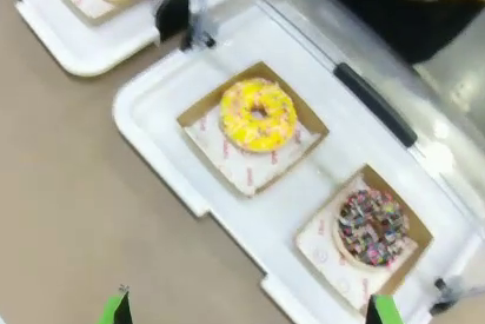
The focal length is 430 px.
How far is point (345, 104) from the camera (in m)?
0.566
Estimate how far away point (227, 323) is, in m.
0.465
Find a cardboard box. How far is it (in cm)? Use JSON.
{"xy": [277, 164], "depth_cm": 52.4}
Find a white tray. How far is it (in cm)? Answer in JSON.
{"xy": [264, 223], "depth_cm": 49.7}
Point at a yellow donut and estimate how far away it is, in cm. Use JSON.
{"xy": [258, 114], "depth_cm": 52.9}
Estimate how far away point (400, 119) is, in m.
0.338
